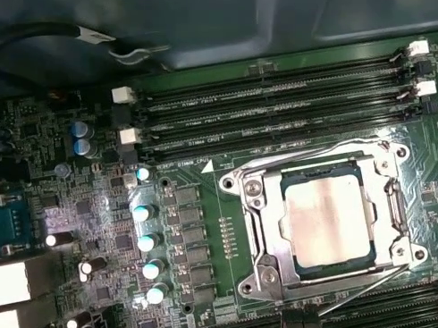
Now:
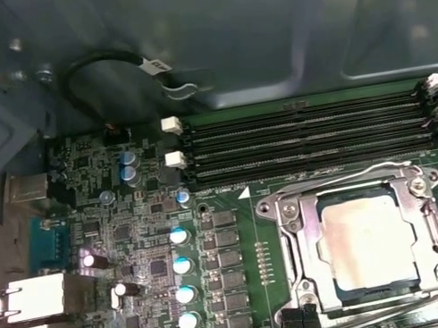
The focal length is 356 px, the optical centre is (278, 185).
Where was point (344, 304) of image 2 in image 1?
[302, 277]
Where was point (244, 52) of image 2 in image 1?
[201, 19]
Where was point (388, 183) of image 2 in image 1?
[355, 161]
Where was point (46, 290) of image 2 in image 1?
[9, 280]
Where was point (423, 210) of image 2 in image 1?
[386, 189]
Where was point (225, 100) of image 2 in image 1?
[185, 59]
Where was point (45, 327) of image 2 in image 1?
[15, 312]
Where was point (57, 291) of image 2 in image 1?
[21, 281]
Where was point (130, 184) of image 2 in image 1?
[87, 156]
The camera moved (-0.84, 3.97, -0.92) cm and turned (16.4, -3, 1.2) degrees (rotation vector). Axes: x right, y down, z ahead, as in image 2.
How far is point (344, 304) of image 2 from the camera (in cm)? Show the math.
In image 1: (302, 277)
Lens distortion: small
Without the rotation = (302, 277) rotated by (-16.4, 3, -1.2) degrees = (329, 398)
Parallax in y = 398 − 304 = 94 px
Pixels from centre = 398 − 185 = 213 px
Depth = (focal length × move down − pixels from centre × move ahead) ÷ parallax = (356 × 3.97 − 213 × (-0.92)) ÷ 94 = (1413.32 − (-195.96)) ÷ 94 = 1609.28 ÷ 94 = 17.1 cm
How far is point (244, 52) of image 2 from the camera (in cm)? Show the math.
In image 1: (201, 19)
Lens distortion: small
Without the rotation = (201, 19) rotated by (-16.4, 3, -1.2) degrees = (224, 133)
Parallax in y = 133 − 52 = 81 px
Pixels from centre = 133 − 185 = -52 px
Depth = (focal length × move down − pixels from centre × move ahead) ÷ parallax = (356 × 3.97 − (-52) × (-0.92)) ÷ 81 = (1413.32 − 47.84) ÷ 81 = 1365.48 ÷ 81 = 16.9 cm
